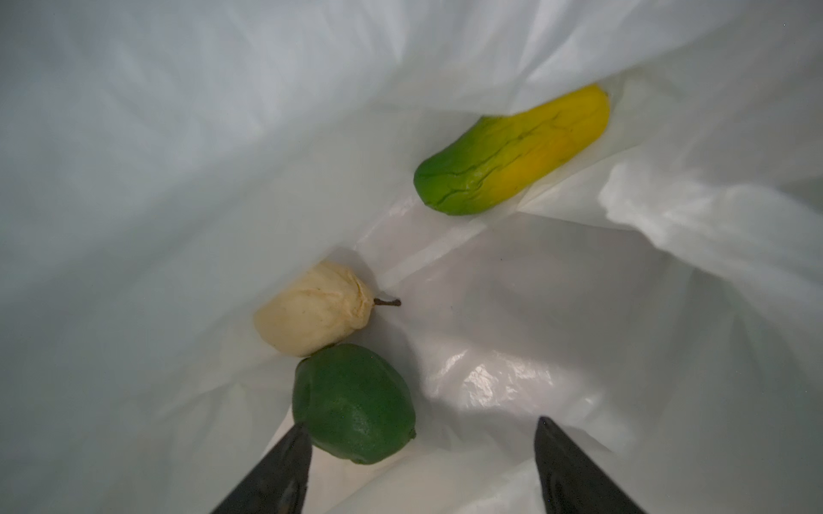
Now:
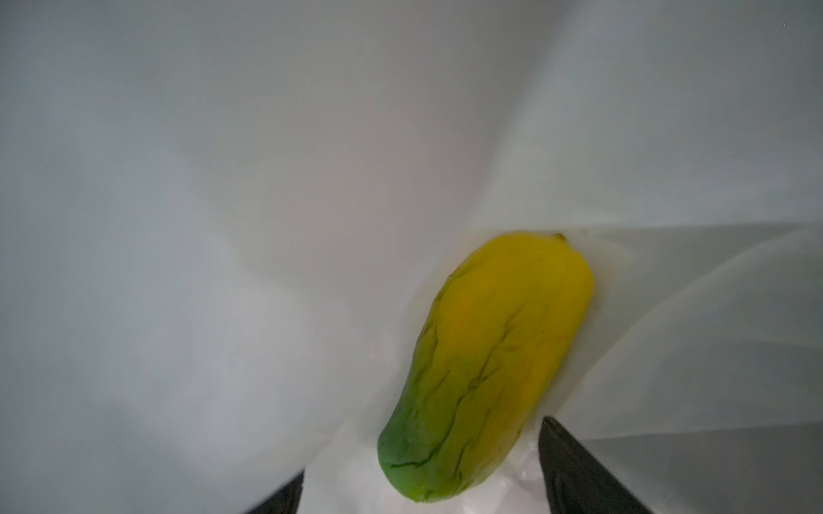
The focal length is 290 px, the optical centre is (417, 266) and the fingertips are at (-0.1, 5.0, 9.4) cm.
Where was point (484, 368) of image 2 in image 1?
[534, 129]
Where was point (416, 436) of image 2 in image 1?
[465, 156]
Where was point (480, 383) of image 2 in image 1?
[526, 136]
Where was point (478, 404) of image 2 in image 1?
[517, 148]
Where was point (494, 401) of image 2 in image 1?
[526, 151]
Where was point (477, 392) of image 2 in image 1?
[521, 141]
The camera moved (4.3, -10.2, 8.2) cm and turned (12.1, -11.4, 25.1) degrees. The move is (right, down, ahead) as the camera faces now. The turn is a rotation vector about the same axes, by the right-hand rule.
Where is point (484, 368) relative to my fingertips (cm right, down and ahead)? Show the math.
Same point in image 1: (534, 129)
Lens distortion: small, but non-square pixels can throw off triangulation
Depth ≈ 10.8 cm
Right of the camera ≈ 2.5 cm
Down from the camera ≈ 3.5 cm
From the fingertips = (right, down, depth) − fingertips = (2.5, 3.5, 10.8) − (-0.1, 5.0, 9.4) = (2.6, -1.5, 1.4) cm
If I closed now, would that point be between the fingertips? no
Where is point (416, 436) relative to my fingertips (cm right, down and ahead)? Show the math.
Same point in image 1: (465, 156)
Lens distortion: small, but non-square pixels can throw off triangulation
Depth ≈ 12.0 cm
Right of the camera ≈ -0.1 cm
Down from the camera ≈ 6.6 cm
From the fingertips = (right, down, depth) − fingertips = (-0.1, 6.6, 12.0) − (-0.1, 5.0, 9.4) = (0.0, 1.6, 2.6) cm
If I closed now, would that point be between the fingertips? no
